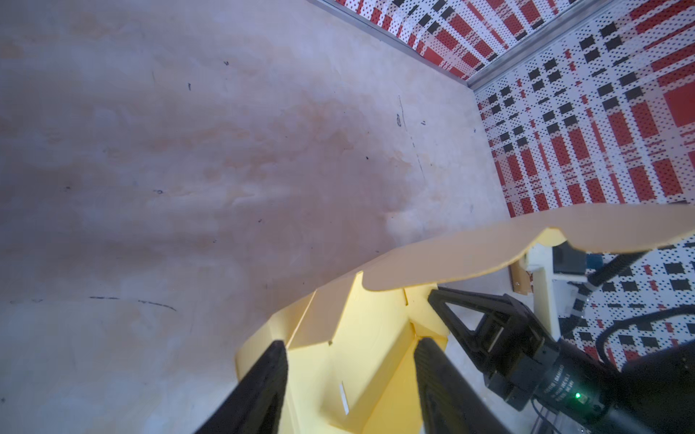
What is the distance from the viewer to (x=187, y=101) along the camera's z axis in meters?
0.21

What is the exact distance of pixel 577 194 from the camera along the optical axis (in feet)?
1.91

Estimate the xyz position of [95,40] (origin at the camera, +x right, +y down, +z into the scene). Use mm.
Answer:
(-194, -122, 184)

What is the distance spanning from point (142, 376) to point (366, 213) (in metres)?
0.24

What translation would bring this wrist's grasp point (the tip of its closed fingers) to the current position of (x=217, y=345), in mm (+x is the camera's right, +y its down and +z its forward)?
(-103, 43, 93)

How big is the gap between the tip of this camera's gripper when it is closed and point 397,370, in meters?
0.20

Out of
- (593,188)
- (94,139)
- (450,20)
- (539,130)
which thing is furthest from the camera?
(539,130)

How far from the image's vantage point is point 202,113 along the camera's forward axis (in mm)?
220

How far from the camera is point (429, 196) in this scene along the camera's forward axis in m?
0.42

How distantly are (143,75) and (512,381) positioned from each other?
391mm

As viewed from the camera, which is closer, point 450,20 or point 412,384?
point 412,384

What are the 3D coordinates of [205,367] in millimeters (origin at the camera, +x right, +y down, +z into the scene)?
(-108, 105, 179)

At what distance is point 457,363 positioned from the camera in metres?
0.36

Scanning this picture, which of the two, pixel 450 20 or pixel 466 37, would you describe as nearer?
pixel 450 20

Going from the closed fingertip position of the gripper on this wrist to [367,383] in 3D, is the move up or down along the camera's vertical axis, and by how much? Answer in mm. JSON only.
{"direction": "down", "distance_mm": 101}

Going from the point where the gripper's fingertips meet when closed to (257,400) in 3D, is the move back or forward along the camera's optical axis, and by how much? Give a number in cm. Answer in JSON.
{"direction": "back", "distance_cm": 2.8}

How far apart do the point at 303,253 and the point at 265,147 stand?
109 mm

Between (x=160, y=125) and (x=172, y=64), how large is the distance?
58 millimetres

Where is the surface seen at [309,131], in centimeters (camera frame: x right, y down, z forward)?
(-5.1, -9.1, 29.0)

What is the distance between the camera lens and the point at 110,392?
149 mm

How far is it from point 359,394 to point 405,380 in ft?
0.18

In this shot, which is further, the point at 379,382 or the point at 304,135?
the point at 304,135

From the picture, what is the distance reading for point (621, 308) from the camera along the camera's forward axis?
544 mm

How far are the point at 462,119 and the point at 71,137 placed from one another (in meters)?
0.64

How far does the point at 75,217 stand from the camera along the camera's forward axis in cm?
15.7

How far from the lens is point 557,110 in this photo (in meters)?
0.59

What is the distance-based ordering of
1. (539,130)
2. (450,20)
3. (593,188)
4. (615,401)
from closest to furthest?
(615,401)
(450,20)
(593,188)
(539,130)
